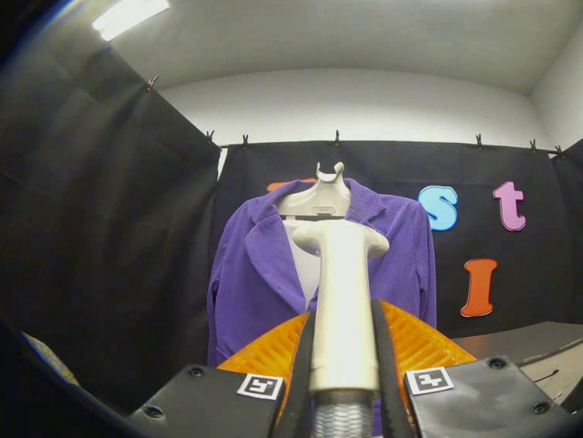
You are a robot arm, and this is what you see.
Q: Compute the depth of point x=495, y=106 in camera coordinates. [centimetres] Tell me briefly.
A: From the viewpoint of this photo, point x=495, y=106 is 166.5 centimetres away.
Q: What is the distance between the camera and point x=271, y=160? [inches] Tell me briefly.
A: Point x=271, y=160 has a depth from the camera of 57.6 inches.
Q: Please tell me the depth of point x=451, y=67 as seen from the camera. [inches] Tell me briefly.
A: Seen from the camera, point x=451, y=67 lies at a depth of 69.1 inches.
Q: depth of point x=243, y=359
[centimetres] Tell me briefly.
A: Point x=243, y=359 sits 8.7 centimetres from the camera.
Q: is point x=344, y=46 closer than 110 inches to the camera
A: yep
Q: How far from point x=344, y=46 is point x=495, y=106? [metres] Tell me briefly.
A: The Euclidean distance from point x=495, y=106 to point x=344, y=46 measures 1.689 metres.
